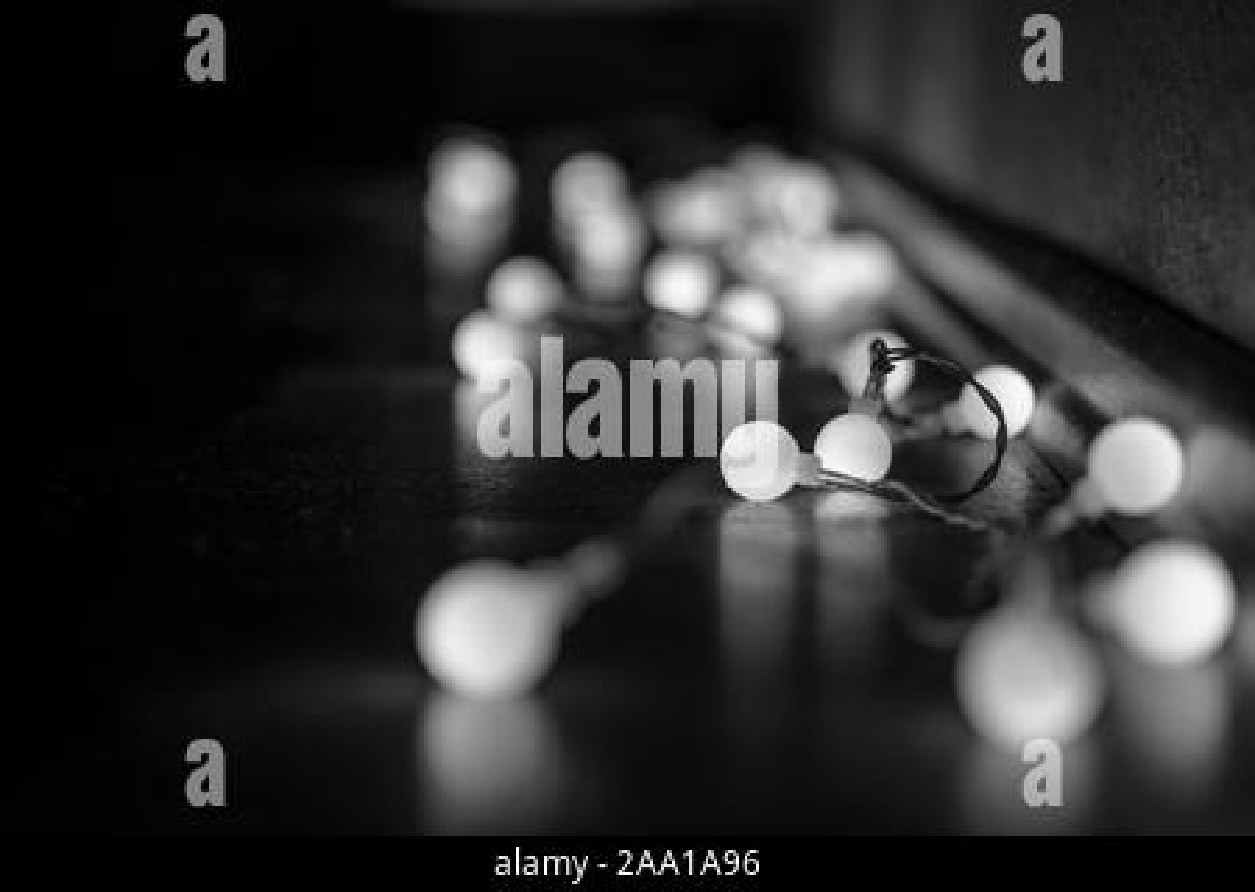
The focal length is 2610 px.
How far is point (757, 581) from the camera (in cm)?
37.2
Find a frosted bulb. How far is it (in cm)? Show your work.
Location: (1027, 678)
Edges: (960, 648), (1097, 709)
Span in pixels = sqrt((1097 - 960)^2 + (709 - 648)^2) = 150 px
Real span ≈ 1.8 cm
Depth = focal length * real span / span in pixels = 2610 * 1.8 / 150 = 31.3 cm
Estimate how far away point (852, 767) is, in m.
0.315
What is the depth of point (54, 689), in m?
0.335
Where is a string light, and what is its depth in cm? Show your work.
Location: (508, 617)
Edges: (425, 664), (623, 556)
Span in pixels = sqrt((623 - 425)^2 + (664 - 556)^2) = 226 px
Real span ≈ 2.9 cm
Depth = focal length * real span / span in pixels = 2610 * 2.9 / 226 = 33.5 cm
